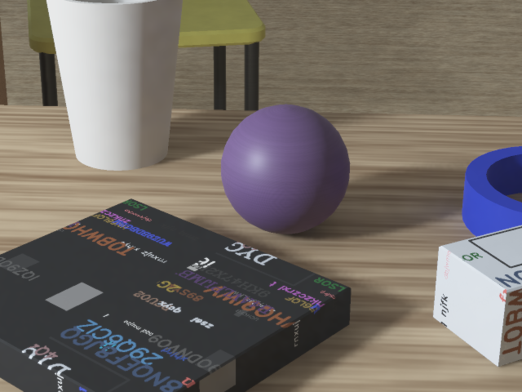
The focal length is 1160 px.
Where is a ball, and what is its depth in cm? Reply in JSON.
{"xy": [285, 169], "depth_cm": 56.6}
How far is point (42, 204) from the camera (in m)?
0.636
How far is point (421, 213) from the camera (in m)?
0.631
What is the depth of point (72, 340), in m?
0.471
